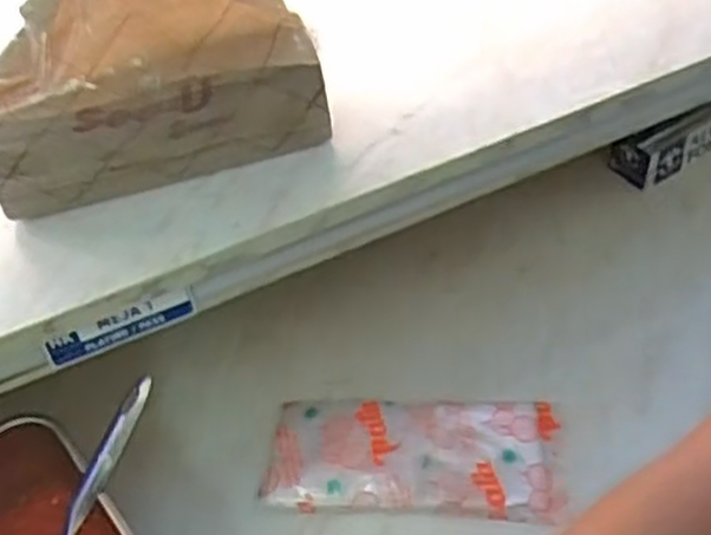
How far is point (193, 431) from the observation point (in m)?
0.689

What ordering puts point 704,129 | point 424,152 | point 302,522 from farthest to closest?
point 704,129, point 302,522, point 424,152

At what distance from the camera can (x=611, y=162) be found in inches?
32.95

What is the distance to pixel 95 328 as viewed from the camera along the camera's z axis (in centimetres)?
56.5

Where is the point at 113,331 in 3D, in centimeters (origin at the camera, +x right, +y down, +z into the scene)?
(-15.3, 4.0, 57.4)

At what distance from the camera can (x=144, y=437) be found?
675mm

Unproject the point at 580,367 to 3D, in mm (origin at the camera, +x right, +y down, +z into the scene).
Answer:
(186, 83, 744)

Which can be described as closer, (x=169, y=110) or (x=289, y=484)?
(x=169, y=110)

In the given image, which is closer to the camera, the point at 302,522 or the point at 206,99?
the point at 206,99

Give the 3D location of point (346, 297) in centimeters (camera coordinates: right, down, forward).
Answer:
(-0.7, 2.4, 74.6)

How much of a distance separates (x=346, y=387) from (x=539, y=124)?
0.267 metres

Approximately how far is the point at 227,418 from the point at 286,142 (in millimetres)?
233

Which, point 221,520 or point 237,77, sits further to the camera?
point 221,520

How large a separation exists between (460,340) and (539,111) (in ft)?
0.728

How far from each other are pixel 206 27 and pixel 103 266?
16.3cm

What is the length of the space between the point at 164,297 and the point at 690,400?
0.422m

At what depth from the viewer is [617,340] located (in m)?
0.769

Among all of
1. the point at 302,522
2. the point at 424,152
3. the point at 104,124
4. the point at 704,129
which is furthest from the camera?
the point at 704,129

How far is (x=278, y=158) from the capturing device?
1.963ft

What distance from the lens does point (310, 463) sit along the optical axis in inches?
26.51

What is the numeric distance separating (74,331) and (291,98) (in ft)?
0.643

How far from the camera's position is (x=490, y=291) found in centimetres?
78.6

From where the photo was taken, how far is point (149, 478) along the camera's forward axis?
66.3cm
